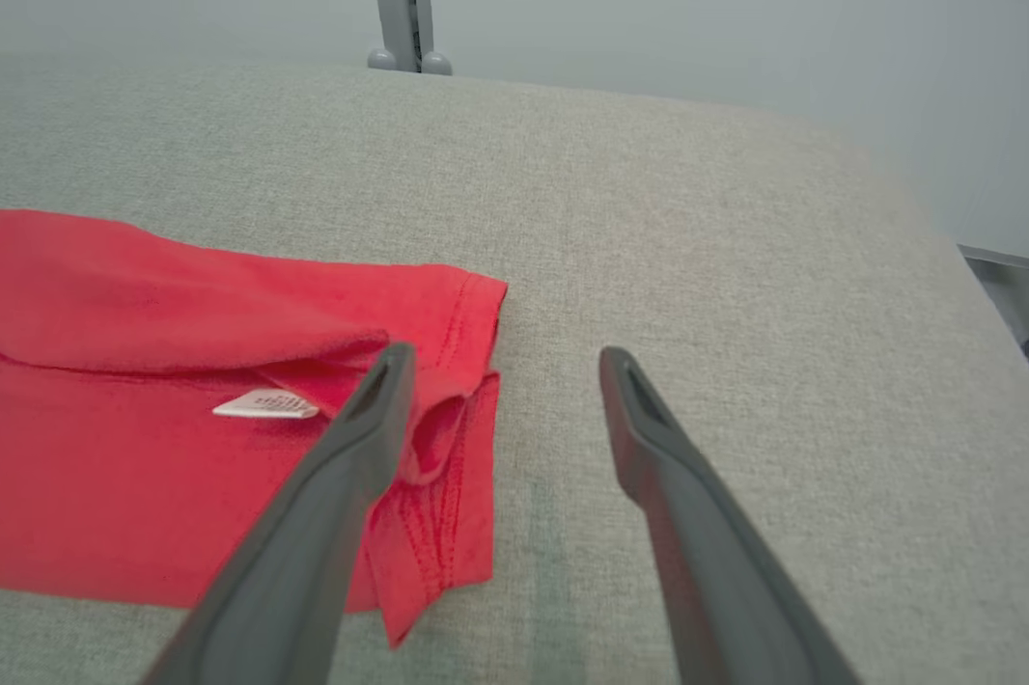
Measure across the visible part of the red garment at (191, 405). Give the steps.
True size ~ 13.4 cm
Edges: (165, 604), (212, 250)
Size in pixels = sqrt((212 - 165)**2 + (604 - 250)**2) = 357 px
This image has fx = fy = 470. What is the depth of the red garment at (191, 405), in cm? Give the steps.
Depth = focal length * true size / size in pixels = 470 * 13.4 / 357 = 17.6 cm
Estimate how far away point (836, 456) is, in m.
0.181
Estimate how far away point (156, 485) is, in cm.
15.4
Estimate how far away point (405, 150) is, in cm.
27.3
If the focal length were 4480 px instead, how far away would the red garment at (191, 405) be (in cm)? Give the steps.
Depth = focal length * true size / size in pixels = 4480 * 13.4 / 357 = 168.2 cm
